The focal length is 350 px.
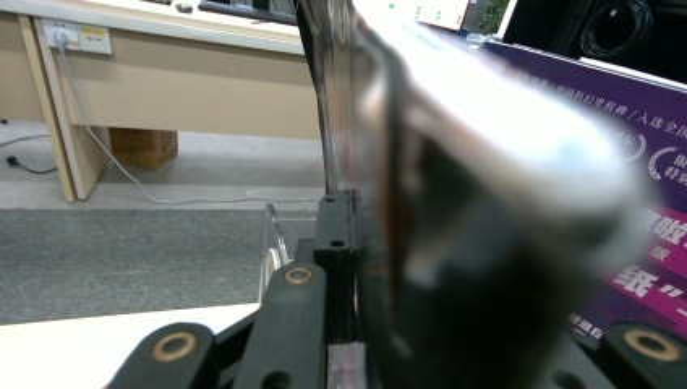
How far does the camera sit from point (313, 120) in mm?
1478

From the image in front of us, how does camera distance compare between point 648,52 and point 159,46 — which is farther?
point 159,46

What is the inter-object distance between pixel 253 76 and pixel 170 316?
1.146 metres

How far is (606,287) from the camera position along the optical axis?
16.4cm

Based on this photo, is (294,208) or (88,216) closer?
(88,216)

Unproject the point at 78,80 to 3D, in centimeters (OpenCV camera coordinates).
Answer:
(-88.4, -38.4, 116.5)

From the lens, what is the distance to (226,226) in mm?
1442

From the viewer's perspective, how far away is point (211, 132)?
1.390 m

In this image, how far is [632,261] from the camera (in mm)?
155

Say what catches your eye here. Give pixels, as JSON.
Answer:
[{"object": "magazine", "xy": [488, 201]}]

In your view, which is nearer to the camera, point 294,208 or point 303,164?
point 294,208

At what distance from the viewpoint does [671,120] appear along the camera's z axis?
0.469 feet

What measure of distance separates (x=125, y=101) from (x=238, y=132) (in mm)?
404

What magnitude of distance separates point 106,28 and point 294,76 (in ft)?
2.025

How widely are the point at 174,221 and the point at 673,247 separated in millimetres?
1498

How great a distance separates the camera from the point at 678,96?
0.463 feet

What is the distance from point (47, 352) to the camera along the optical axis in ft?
0.907

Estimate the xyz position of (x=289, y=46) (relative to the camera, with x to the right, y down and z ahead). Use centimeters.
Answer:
(-19.5, -53.7, 126.6)
